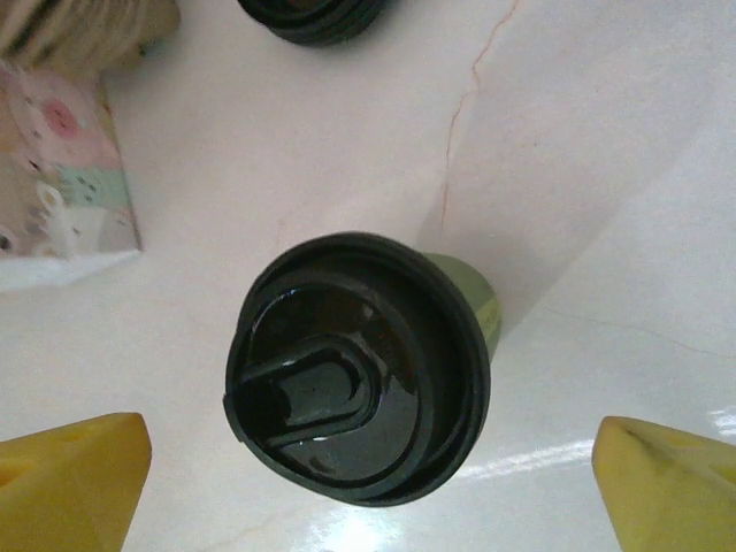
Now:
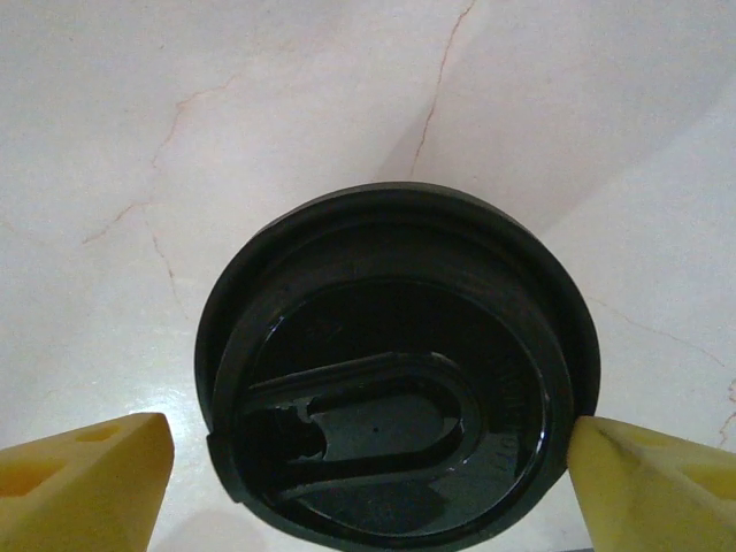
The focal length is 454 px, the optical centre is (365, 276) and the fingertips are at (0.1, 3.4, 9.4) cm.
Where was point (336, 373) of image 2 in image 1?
[289, 350]
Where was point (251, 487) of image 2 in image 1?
[247, 432]
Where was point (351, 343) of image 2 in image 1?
[295, 331]
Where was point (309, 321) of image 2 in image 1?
[271, 320]
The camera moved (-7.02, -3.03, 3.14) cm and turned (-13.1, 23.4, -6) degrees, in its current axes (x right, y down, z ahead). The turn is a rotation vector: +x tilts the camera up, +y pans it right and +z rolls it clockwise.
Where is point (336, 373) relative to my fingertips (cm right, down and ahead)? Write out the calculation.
Same point in image 1: (289, 350)
Lens distortion: small
Without the rotation = (289, 350) rotated by (13.1, -23.4, 6) degrees = (70, 227)
Parallax in x = 70 - 336 = -266 px
Pixels from centre = 70 - 365 = -295 px
Depth = (focal length × move right - pixels from centre × move ahead) / parallax = (454 × (-7.02) - (-295) × 3.14) / (-266) = (-3187.08 - (-926.3)) / (-266) = -2260.78 / (-266) = 8.5 cm
Right of the camera = (x - centre x) × depth / focal length = (336 - 365) × 8.5 / 454 = -0.5 cm
Down from the camera = (y - centre y) × depth / focal length = (373 - 276) × 8.5 / 454 = 1.8 cm
Offset = (right, down, depth) - fingertips = (-0.5, 1.8, 8.5) - (0.1, 3.4, 9.4) = (-0.6, -1.6, -0.9) cm
Between the fingers? maybe
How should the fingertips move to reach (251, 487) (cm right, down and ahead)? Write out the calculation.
Same point in image 1: (247, 432)
Lens distortion: small
Without the rotation = (247, 432) rotated by (13.1, -23.4, 6) degrees = (10, 317)
Parallax in x = 10 - 251 = -241 px
Pixels from centre = 10 - 365 = -355 px
Depth = (focal length × move right - pixels from centre × move ahead) / parallax = (454 × (-7.02) - (-355) × 3.14) / (-241) = (-3187.08 - (-1114.7)) / (-241) = -2072.38 / (-241) = 8.6 cm
Right of the camera = (x - centre x) × depth / focal length = (251 - 365) × 8.6 / 454 = -2.2 cm
Down from the camera = (y - centre y) × depth / focal length = (487 - 276) × 8.6 / 454 = 4.0 cm
Offset = (right, down, depth) - fingertips = (-2.2, 4.0, 8.6) - (0.1, 3.4, 9.4) = (-2.3, 0.6, -0.8) cm
Between the fingers? maybe
